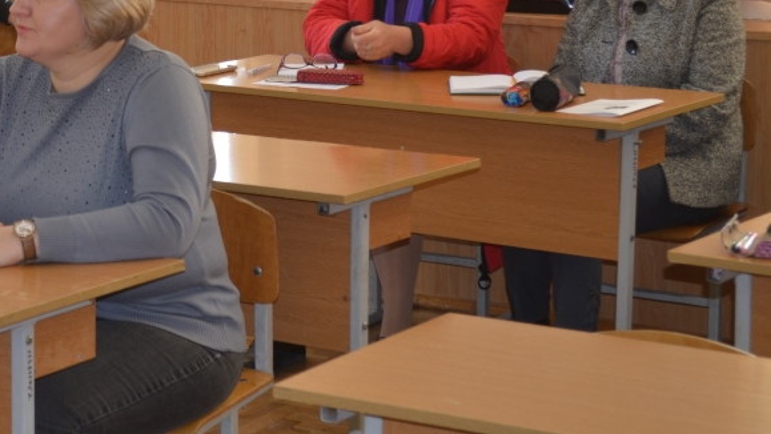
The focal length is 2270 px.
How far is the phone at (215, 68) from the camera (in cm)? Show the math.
Edges: (194, 72), (237, 64)
Physical size across the line of sight ≈ 10.5 cm
Size in the image = √((237 - 194)² + (72 - 64)²) = 44 px
Depth = focal length × physical size / size in the image = 2270 × 10.5 / 44 = 541.7 cm
